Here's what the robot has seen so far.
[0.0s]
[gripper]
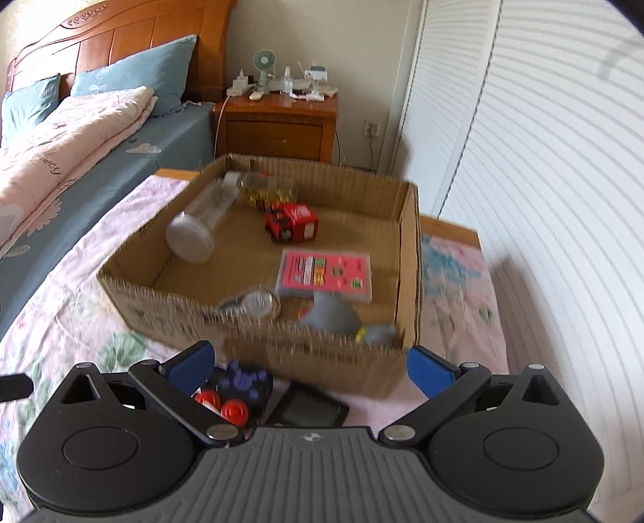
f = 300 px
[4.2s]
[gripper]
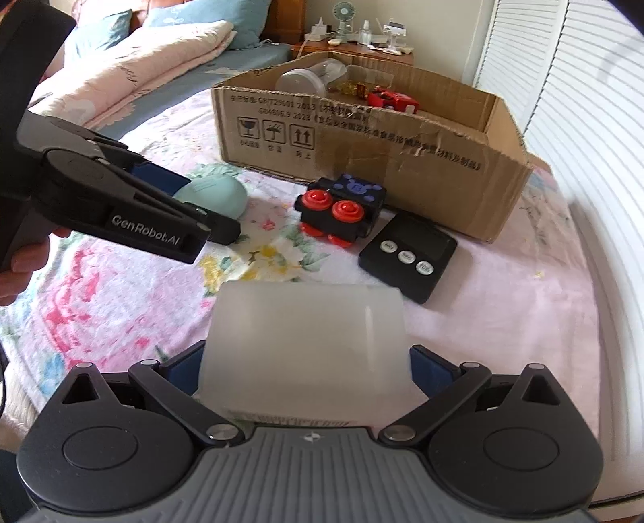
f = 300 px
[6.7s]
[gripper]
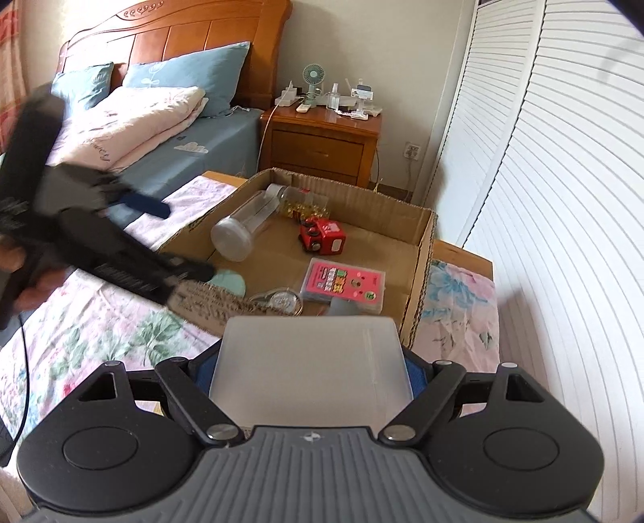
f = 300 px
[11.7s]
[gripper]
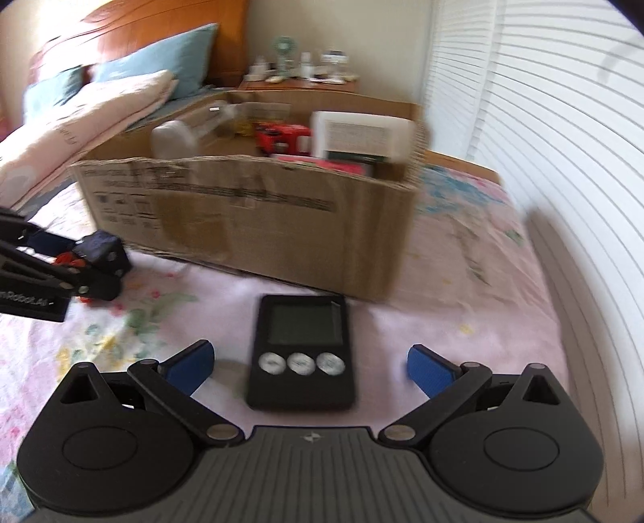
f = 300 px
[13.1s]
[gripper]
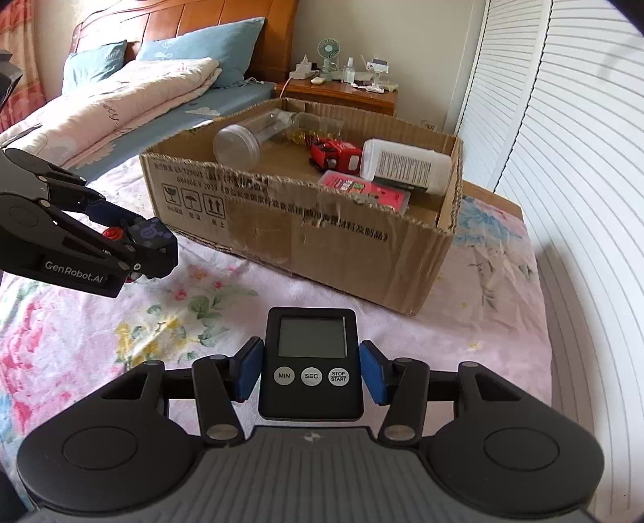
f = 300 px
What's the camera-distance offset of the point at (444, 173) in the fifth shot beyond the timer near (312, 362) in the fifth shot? Along the viewing axis, the point at (444, 173) in the fifth shot lies beyond the timer near (312, 362) in the fifth shot by 4.8 inches.
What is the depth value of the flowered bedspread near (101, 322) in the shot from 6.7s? The flowered bedspread near (101, 322) in the shot from 6.7s is at a depth of 11.5 inches.
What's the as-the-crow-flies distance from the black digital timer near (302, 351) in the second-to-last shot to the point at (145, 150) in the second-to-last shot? The black digital timer near (302, 351) in the second-to-last shot and the point at (145, 150) in the second-to-last shot sit about 9.8 inches from each other.
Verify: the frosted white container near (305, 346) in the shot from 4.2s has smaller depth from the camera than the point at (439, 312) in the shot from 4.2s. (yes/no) yes
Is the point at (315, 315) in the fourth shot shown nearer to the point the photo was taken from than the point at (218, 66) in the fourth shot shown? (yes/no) yes
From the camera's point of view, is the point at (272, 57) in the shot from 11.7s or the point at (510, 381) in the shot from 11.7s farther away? Depth comparison of the point at (510, 381) in the shot from 11.7s and the point at (272, 57) in the shot from 11.7s: the farther is the point at (272, 57) in the shot from 11.7s.
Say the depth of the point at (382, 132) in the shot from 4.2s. Relative to the camera, the point at (382, 132) in the shot from 4.2s sits at a depth of 7.1 inches.
